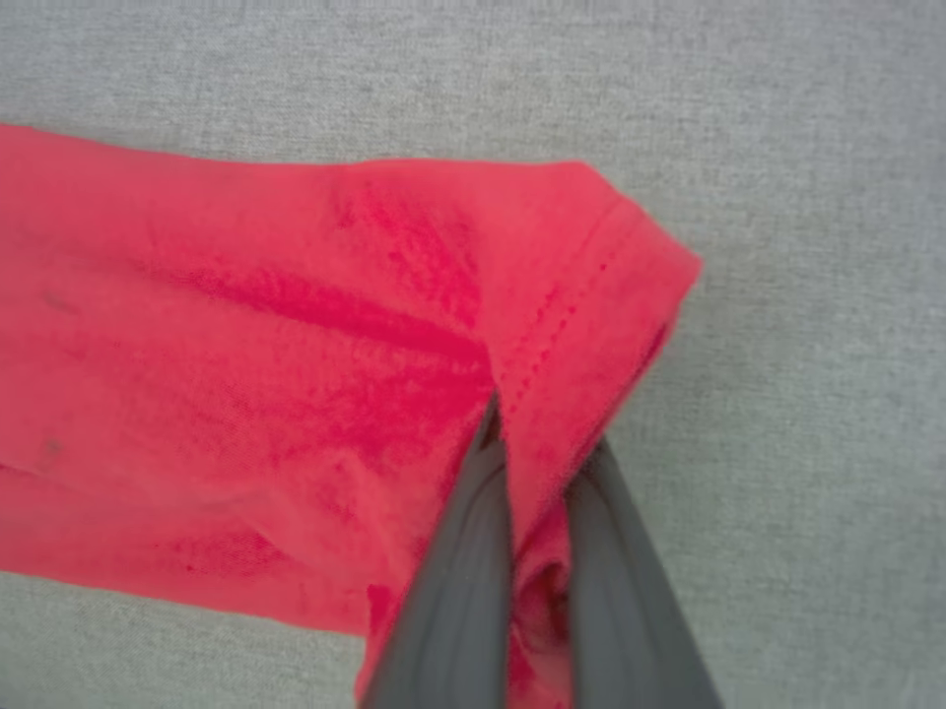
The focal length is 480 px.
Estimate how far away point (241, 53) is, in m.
0.147
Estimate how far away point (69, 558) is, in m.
0.145
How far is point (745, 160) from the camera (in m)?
0.137
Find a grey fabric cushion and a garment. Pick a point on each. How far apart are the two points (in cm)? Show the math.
Grey fabric cushion: at (889, 431), depth ≈ 13.2 cm
Garment: at (219, 338), depth ≈ 13.9 cm
Offset in the image plane ≈ 19.3 cm
Depth offset = 13.9 - 13.2 = 0.7 cm
Total distance = √(offset in the image plane² + depth offset²) = √(19.3² + 0.7²) = 19.3 cm
